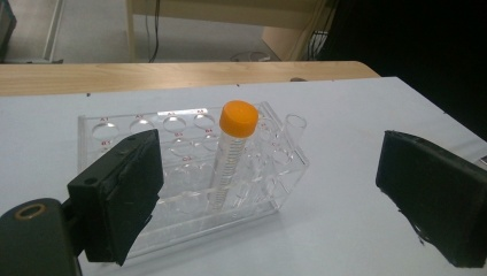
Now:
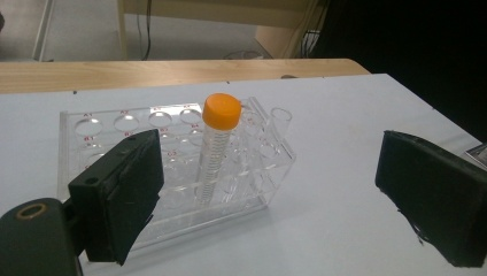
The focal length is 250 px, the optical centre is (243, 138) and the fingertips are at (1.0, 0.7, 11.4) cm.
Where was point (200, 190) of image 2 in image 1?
[213, 195]
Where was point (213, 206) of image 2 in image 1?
[225, 210]
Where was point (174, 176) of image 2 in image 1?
[187, 181]
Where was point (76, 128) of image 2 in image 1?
[93, 132]
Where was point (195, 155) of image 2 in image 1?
[207, 160]
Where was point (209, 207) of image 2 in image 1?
[221, 212]
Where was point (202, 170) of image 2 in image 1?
[217, 176]
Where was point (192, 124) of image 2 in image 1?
[206, 129]
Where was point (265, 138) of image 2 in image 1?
[279, 144]
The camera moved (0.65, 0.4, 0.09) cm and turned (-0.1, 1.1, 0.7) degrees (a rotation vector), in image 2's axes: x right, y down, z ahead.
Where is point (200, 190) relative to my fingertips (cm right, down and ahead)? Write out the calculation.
Match in image 1: (213, 195)
Lens distortion: small
With the camera's turn undone = (213, 195) rotated by (0.1, -1.1, -0.7) degrees = (209, 195)
Disparity in x = 209 - 200 = 9 px, too small to triangulate
Depth by eye ~ 18.1 cm
Right of the camera = (x - centre x) * depth / focal length = (200 - 243) * 18.1 / 250 = -3.1 cm
Down from the camera = (y - centre y) * depth / focal length = (190 - 138) * 18.1 / 250 = 3.8 cm
From the fingertips = (right, down, depth) - fingertips = (-3.1, 3.8, 18.1) - (1.0, 0.7, 11.4) = (-4.1, 3.1, 6.7) cm
Between the fingers? no
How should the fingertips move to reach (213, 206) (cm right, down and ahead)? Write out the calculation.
Match in image 1: (225, 210)
Lens distortion: small
With the camera's turn undone = (225, 210) rotated by (0.1, -1.1, -0.7) degrees = (221, 210)
Disparity in x = 221 - 213 = 8 px, too small to triangulate
Depth by eye ~ 20.3 cm
Right of the camera = (x - centre x) * depth / focal length = (213 - 243) * 20.3 / 250 = -2.4 cm
Down from the camera = (y - centre y) * depth / focal length = (206 - 138) * 20.3 / 250 = 5.5 cm
From the fingertips = (right, down, depth) - fingertips = (-2.4, 5.5, 20.3) - (1.0, 0.7, 11.4) = (-3.4, 4.8, 8.9) cm
Between the fingers? no
